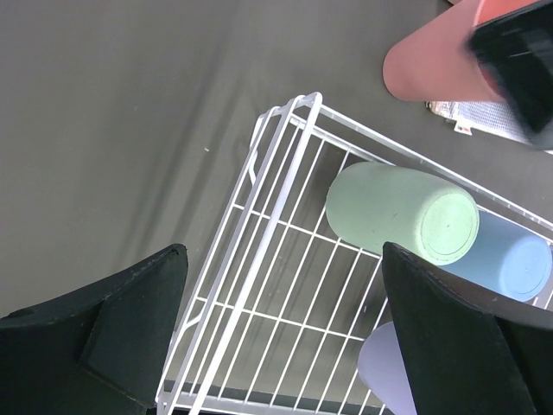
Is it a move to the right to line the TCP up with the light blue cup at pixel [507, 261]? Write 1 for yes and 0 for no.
1
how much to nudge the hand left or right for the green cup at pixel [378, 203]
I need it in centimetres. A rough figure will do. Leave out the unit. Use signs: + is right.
7
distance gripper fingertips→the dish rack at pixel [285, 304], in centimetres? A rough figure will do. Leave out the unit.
22
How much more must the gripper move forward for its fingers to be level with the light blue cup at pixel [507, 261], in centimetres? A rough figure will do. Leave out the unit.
4
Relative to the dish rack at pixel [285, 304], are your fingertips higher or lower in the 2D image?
higher
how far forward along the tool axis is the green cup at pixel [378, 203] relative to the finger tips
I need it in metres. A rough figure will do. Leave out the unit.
0.07
